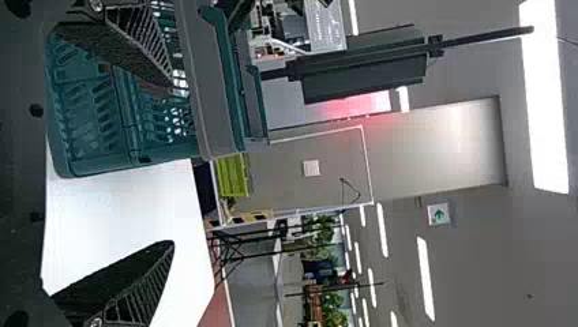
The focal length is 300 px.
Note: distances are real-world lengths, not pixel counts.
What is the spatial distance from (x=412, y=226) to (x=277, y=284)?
3.19 m

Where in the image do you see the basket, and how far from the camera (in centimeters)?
(87,160), 38.0 centimeters

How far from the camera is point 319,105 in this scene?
2369 mm

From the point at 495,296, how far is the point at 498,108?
1739 millimetres

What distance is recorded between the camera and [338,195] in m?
2.40

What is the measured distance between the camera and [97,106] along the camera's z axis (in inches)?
15.20

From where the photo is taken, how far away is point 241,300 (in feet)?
13.56

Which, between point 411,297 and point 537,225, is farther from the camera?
point 411,297

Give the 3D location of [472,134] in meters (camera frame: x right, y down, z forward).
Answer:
(1.422, -0.223, 2.337)

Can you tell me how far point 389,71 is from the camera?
5.453 ft

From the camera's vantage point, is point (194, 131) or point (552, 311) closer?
point (194, 131)

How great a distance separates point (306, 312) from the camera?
6269 mm

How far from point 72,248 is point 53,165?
0.365 ft

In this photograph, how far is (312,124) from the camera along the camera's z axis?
7.748 ft

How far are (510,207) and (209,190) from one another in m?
2.37

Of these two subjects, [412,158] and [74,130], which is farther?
[412,158]

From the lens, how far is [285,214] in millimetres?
2404

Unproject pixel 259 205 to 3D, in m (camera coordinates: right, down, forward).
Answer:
(-0.277, 0.352, 2.438)
